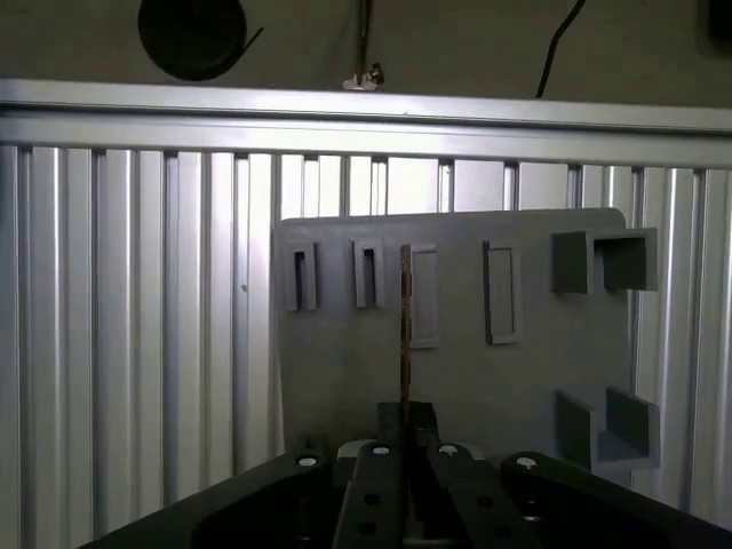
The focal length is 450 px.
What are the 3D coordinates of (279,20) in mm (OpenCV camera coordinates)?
(-201, -600, 1036)

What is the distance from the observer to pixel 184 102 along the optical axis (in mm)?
252

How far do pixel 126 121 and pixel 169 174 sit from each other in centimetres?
3.8

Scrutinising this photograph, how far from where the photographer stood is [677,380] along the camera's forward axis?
279 millimetres

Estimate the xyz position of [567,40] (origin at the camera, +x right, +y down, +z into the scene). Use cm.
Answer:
(49.3, -58.5, 109.6)

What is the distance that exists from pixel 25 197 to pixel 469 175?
254mm

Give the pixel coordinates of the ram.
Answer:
(403, 332)

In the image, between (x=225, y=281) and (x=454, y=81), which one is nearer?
(x=225, y=281)

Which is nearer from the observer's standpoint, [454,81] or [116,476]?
[116,476]

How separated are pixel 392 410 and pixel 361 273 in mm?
105

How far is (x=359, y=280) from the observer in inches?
9.68

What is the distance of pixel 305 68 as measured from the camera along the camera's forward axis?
1.041m

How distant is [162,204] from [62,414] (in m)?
0.134

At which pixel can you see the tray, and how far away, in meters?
[344, 379], 0.257 meters

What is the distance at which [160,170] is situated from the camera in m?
0.254

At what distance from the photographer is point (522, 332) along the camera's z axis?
0.834 feet

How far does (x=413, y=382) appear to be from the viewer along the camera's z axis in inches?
10.22

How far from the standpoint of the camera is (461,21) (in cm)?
106.2

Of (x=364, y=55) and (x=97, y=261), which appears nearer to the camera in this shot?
(x=97, y=261)
